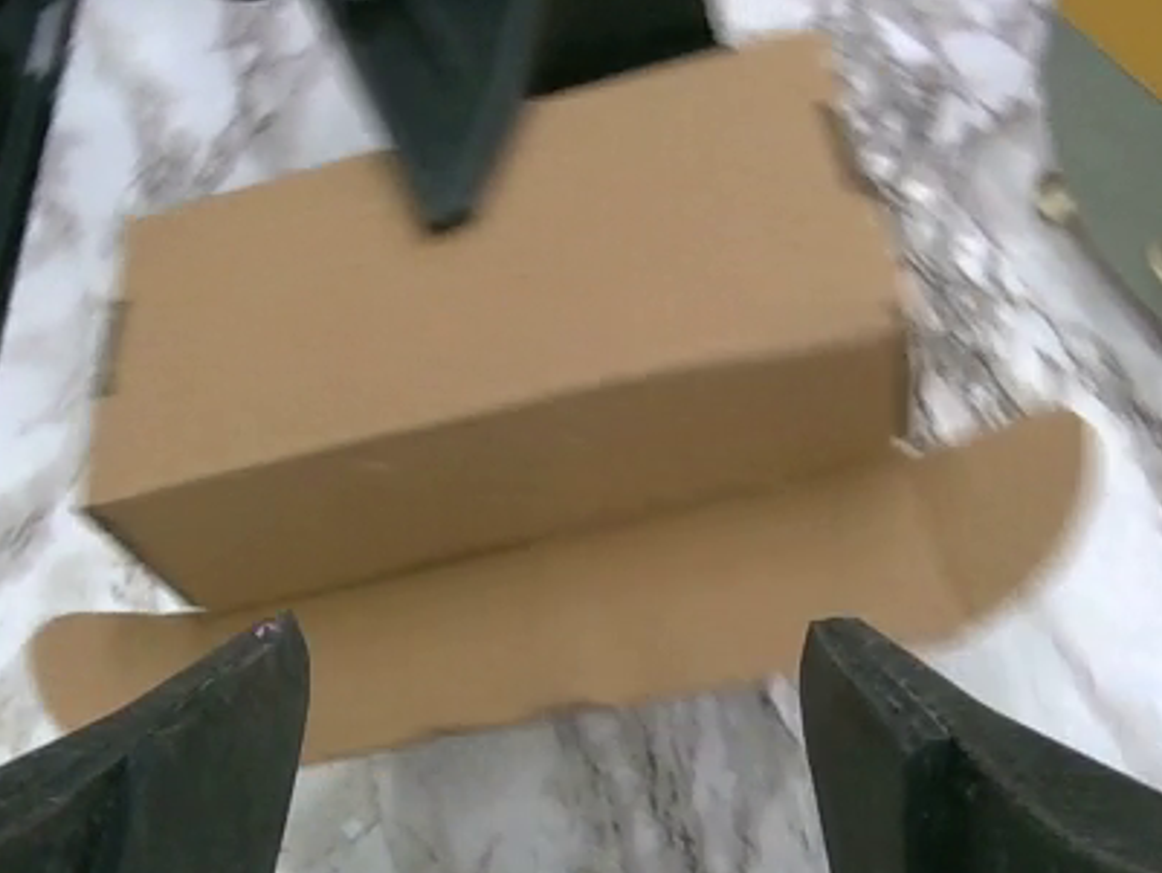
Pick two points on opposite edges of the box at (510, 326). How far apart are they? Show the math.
True size ≈ 17.7 cm
Opposite edges: (95, 430), (882, 233)
Apparent size = √((882 - 95)² + (430 - 233)²) = 811 px
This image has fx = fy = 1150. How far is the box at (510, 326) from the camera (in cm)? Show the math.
Distance = focal length · true size / apparent size = 1150 · 17.7 / 811 = 25.1 cm
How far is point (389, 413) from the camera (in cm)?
23.8
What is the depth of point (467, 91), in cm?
26.9
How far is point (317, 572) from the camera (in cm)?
27.0
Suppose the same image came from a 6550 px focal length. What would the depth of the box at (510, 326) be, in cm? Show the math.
Distance = focal length · true size / apparent size = 6550 · 17.7 / 811 = 143.0 cm
